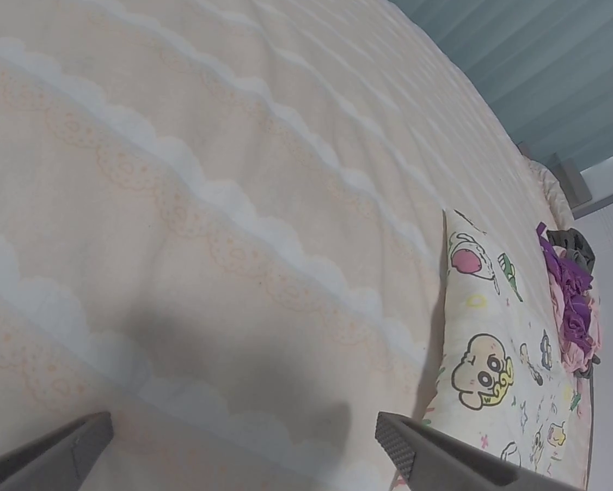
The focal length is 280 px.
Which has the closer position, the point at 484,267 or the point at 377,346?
the point at 377,346

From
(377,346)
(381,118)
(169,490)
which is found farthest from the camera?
(381,118)

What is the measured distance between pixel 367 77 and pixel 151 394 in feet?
1.066

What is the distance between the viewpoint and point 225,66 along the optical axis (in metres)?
0.154

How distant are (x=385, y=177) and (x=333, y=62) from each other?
0.132 meters

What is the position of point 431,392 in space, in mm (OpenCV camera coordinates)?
(79, 84, 153)

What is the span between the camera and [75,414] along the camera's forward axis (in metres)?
0.053

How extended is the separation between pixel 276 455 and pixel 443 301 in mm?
161

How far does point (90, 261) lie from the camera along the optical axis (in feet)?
0.236

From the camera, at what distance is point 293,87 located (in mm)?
185

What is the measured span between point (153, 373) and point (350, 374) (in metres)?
0.084

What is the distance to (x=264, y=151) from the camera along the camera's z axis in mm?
141

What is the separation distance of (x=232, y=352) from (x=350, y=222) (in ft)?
0.326

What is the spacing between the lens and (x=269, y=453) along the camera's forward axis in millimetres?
82

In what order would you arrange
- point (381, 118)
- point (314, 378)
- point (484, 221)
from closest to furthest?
1. point (314, 378)
2. point (381, 118)
3. point (484, 221)

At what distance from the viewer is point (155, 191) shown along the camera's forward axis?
97mm

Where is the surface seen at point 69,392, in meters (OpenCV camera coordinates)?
(-0.065, 0.040, 0.054)

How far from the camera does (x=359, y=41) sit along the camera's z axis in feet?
1.110

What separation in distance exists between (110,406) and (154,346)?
2.3 centimetres

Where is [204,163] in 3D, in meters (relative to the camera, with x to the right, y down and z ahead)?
(-0.043, -0.037, 0.116)

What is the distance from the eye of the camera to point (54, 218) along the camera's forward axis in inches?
2.71

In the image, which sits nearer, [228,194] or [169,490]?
[169,490]

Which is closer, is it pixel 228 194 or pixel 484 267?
pixel 228 194
